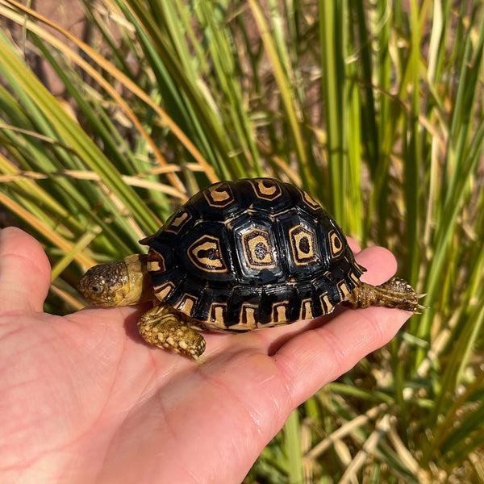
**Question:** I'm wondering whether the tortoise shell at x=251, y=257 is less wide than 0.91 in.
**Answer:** No.

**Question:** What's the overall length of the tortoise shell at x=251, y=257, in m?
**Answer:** I'd put the tortoise shell at x=251, y=257 at 0.053 m.

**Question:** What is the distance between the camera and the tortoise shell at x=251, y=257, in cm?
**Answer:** About 16.0 cm.

